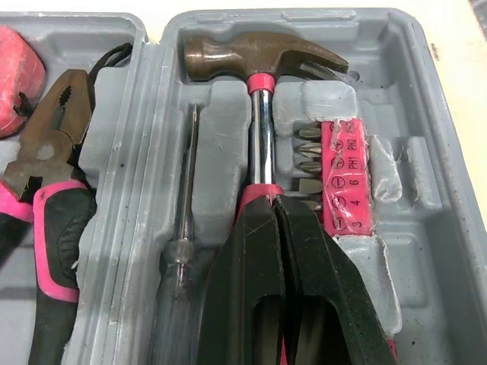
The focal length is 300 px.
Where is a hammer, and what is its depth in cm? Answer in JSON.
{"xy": [262, 56], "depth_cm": 12.8}
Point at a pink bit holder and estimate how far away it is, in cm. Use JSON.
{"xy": [345, 182], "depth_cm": 10.5}
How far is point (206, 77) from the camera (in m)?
0.134
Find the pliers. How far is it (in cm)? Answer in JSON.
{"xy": [46, 129], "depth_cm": 11.9}
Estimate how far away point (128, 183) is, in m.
0.107
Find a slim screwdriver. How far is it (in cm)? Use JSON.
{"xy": [189, 190], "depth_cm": 11.0}
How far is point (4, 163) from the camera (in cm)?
11.8
